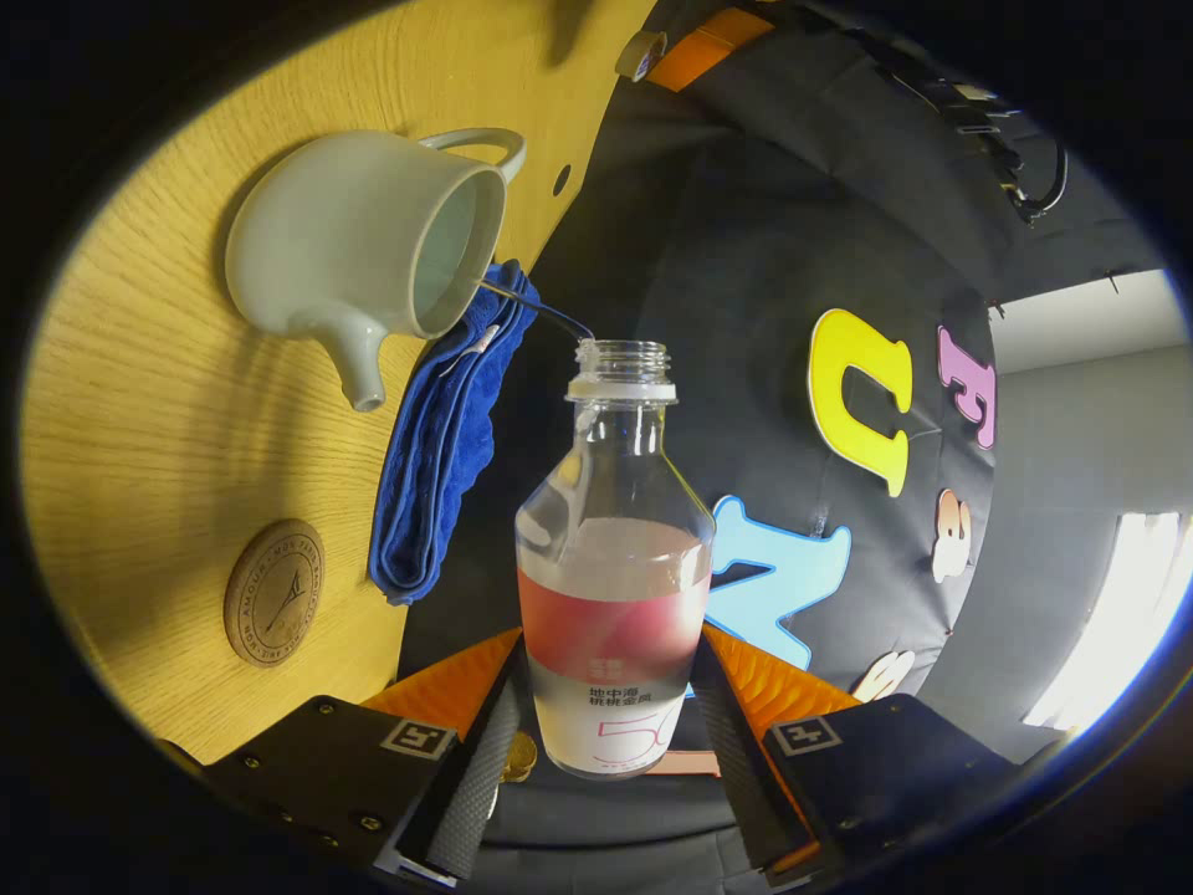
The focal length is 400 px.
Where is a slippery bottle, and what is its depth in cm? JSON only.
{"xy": [614, 526], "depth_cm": 9.8}
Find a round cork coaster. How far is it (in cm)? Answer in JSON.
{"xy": [288, 567], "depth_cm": 11.7}
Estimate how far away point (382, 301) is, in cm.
6.3
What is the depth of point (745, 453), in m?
0.541
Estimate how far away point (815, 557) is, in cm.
54.9
